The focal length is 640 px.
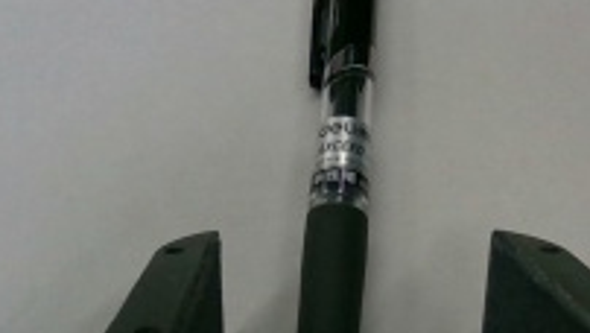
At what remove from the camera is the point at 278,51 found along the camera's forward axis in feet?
0.521

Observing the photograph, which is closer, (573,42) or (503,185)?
(503,185)

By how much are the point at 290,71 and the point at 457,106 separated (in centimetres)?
4.0

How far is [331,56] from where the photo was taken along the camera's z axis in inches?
5.71

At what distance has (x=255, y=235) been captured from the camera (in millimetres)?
128

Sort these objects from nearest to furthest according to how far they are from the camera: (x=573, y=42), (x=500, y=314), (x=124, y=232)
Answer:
(x=500, y=314), (x=124, y=232), (x=573, y=42)

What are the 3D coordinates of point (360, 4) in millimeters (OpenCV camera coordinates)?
(15, -37, 153)

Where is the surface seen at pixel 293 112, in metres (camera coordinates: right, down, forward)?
(0.000, -0.012, 0.147)

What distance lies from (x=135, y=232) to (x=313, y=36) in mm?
62

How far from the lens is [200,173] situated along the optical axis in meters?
0.138

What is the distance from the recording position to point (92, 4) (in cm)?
17.3

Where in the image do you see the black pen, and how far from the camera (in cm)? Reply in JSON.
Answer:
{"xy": [337, 194], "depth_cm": 12.0}

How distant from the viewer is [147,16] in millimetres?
169

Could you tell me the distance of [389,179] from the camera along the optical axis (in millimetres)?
134

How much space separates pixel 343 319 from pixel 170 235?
0.042m

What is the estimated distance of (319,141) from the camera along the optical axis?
0.130 m

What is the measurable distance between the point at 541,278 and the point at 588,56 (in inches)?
3.59

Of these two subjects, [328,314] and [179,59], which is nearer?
[328,314]
